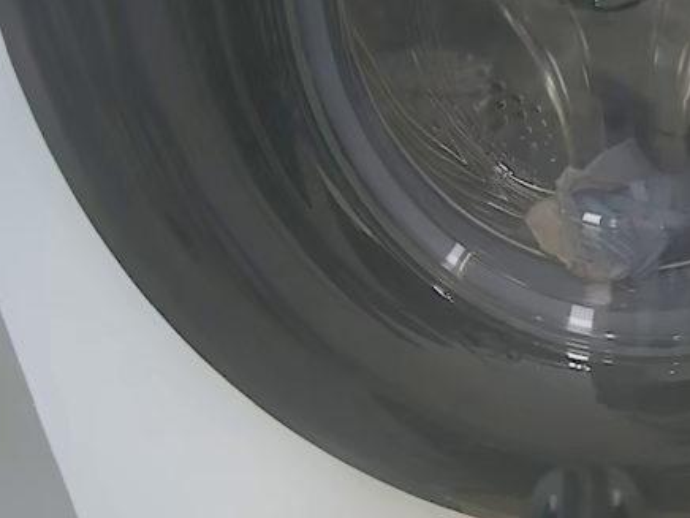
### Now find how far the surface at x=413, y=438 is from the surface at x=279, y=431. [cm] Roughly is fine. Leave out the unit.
9

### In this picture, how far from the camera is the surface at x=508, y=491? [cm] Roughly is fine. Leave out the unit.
40

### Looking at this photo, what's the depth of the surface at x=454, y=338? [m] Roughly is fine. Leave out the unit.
0.40

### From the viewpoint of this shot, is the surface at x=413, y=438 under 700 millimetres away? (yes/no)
Yes.

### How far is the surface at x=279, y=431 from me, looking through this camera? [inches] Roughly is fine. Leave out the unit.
19

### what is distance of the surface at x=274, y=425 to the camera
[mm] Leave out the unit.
469

